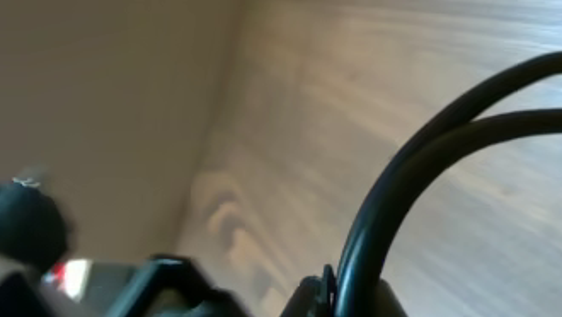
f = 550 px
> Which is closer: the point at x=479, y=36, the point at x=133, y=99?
the point at x=479, y=36
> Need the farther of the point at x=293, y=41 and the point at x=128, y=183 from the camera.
the point at x=128, y=183
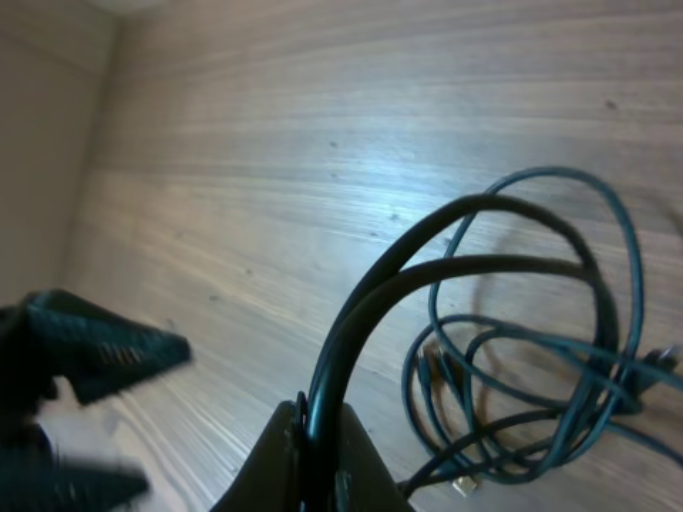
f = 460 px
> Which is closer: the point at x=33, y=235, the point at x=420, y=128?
the point at x=420, y=128
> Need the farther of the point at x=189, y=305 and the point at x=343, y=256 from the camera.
the point at x=189, y=305
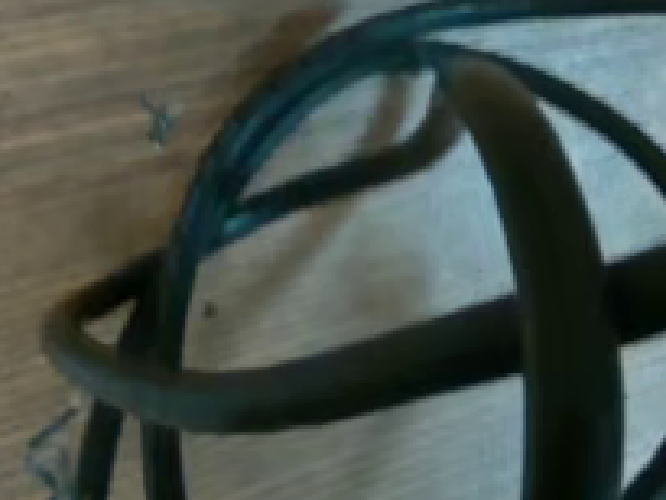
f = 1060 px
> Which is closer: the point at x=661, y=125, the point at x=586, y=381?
the point at x=586, y=381
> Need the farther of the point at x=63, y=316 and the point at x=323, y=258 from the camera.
the point at x=323, y=258
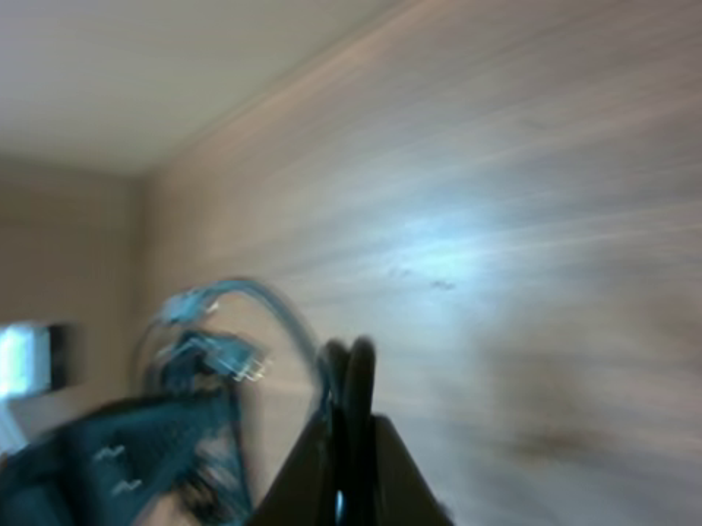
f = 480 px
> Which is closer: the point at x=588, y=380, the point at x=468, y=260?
the point at x=588, y=380
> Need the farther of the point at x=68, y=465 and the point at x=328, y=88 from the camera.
the point at x=328, y=88
